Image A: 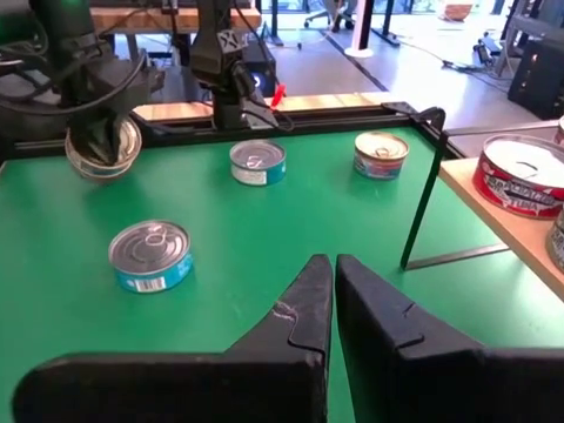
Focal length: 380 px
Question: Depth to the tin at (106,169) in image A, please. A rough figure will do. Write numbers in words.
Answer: five hundred twenty-four millimetres

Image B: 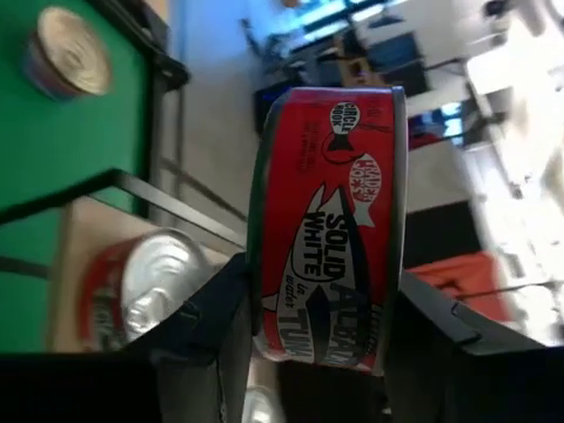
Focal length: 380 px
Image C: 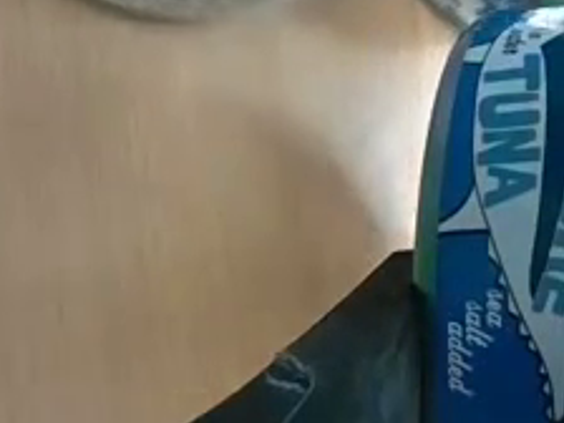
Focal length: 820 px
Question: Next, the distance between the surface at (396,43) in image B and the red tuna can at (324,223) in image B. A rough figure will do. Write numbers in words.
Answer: four thousand four hundred thirty-six millimetres

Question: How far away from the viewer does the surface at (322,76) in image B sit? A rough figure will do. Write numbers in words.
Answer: three thousand five hundred fifteen millimetres

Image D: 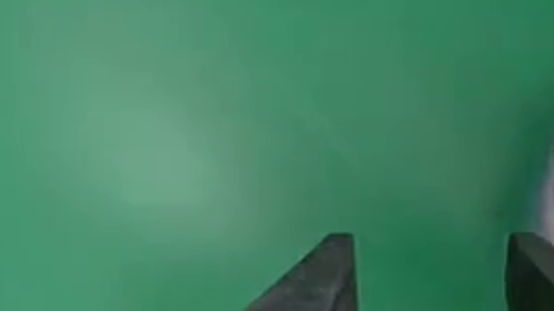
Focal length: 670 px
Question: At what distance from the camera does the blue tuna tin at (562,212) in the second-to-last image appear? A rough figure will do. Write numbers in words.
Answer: eighty-two millimetres

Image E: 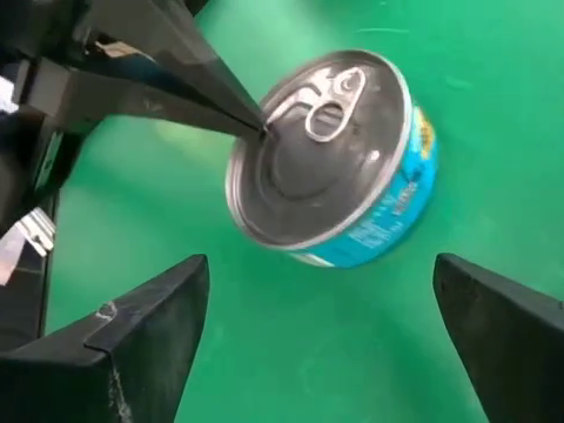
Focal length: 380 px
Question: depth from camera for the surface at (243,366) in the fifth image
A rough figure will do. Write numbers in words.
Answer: one hundred seventy-one millimetres

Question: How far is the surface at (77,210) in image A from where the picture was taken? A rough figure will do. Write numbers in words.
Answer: five hundred twenty-five millimetres

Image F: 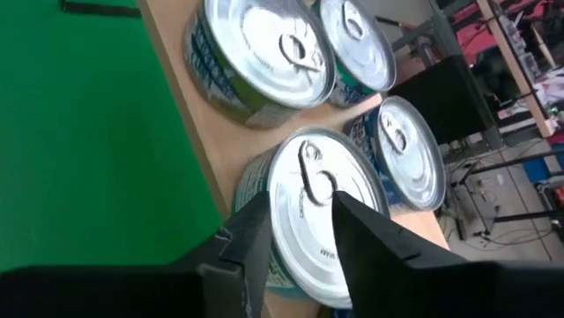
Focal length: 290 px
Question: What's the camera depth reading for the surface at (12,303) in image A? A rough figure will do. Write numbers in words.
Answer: four hundred three millimetres

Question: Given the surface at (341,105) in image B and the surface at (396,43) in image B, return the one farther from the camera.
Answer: the surface at (396,43) in image B

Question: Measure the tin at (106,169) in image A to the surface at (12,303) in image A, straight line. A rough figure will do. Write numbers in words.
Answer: one hundred ninety-six millimetres

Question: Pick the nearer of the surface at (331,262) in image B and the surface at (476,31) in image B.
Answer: the surface at (331,262) in image B

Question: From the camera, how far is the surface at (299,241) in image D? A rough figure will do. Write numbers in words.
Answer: one hundred seventy-nine millimetres

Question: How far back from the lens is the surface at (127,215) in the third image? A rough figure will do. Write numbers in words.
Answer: one hundred twenty-nine millimetres

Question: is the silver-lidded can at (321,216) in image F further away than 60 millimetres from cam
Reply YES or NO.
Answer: YES

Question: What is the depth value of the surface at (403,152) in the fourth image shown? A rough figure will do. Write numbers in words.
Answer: one hundred seventy-eight millimetres

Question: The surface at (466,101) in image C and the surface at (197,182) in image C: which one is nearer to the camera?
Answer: the surface at (466,101) in image C

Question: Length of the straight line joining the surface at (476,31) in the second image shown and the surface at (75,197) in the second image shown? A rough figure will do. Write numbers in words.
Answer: four thousand six hundred ninety-nine millimetres

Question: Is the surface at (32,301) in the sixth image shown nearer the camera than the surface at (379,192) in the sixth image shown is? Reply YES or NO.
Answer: YES

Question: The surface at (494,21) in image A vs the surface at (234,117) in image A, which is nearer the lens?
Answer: the surface at (234,117) in image A

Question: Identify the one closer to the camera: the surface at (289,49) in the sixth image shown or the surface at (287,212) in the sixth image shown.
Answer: the surface at (287,212) in the sixth image shown

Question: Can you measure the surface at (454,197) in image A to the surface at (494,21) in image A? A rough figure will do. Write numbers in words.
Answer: four thousand seven hundred thirty-four millimetres

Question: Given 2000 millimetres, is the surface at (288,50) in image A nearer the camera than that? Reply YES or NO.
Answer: NO

